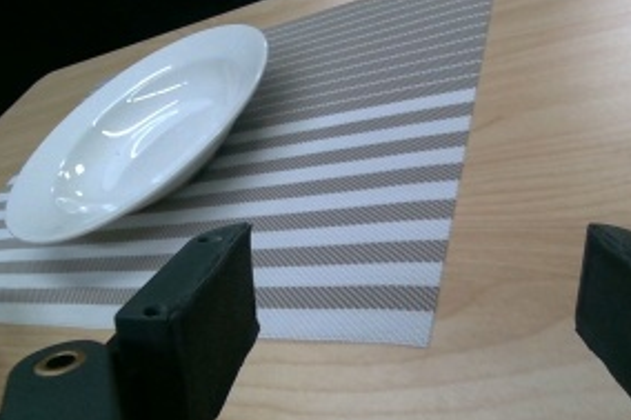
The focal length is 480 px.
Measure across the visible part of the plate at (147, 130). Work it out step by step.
Actual size ~ 20.0 cm
Opposite edges: (8, 224), (268, 50)
Apparent size = sqrt((268 - 8)**2 + (224 - 50)**2) = 313 px
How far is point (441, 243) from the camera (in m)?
0.206
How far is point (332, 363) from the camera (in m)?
0.191
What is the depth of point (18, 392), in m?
0.059
